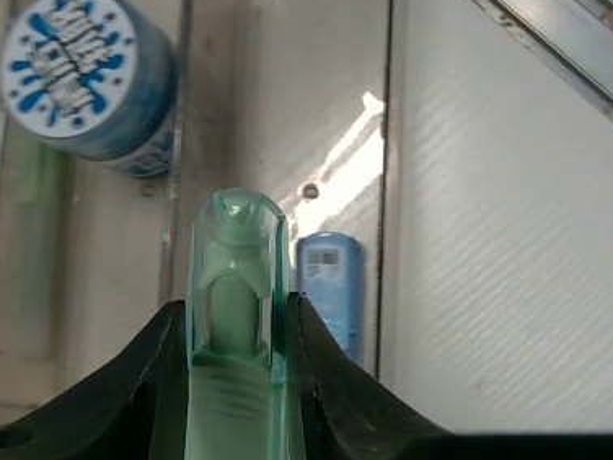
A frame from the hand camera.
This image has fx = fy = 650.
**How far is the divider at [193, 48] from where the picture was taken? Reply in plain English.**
The divider at [193, 48] is at a depth of 0.246 m.

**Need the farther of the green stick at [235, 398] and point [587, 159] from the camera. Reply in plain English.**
Measured from the camera, the farther of the green stick at [235, 398] and point [587, 159] is point [587, 159].

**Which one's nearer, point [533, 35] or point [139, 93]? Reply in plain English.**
In the depth comparison of point [533, 35] and point [139, 93], the closer one is point [139, 93].

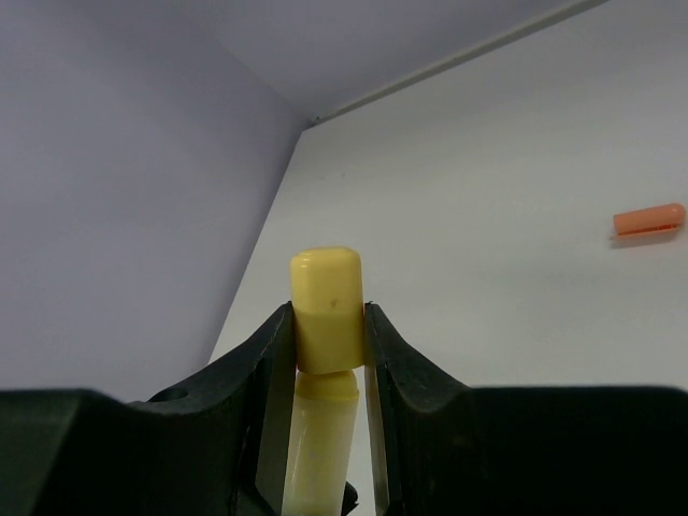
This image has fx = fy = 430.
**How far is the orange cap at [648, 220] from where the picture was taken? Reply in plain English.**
The orange cap at [648, 220] is at a depth of 0.285 m.

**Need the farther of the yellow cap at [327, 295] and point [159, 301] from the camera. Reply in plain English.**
Measured from the camera, the farther of the yellow cap at [327, 295] and point [159, 301] is point [159, 301].

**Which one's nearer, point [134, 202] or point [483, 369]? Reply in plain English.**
In the depth comparison of point [134, 202] and point [483, 369], the closer one is point [483, 369].

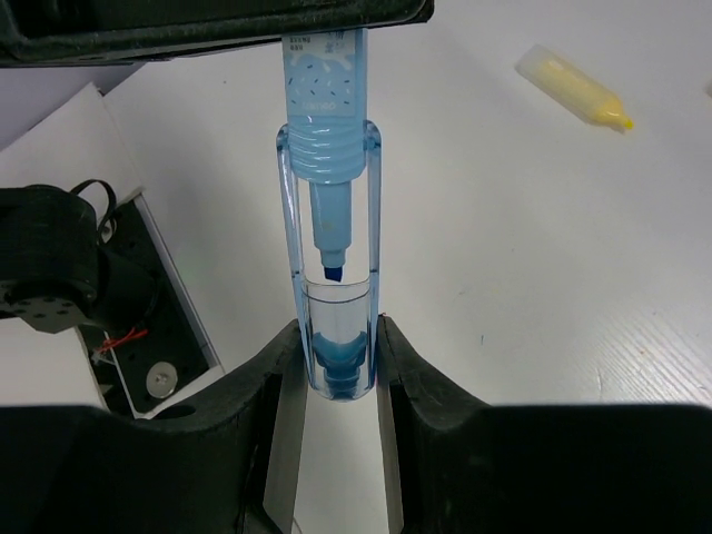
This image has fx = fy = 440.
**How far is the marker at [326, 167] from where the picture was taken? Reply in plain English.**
The marker at [326, 167] is at a depth of 0.108 m.

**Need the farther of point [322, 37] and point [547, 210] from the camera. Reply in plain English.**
Measured from the camera, the farther of point [322, 37] and point [547, 210] is point [547, 210].

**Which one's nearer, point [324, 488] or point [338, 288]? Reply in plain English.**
In the depth comparison of point [324, 488] and point [338, 288], the closer one is point [338, 288].

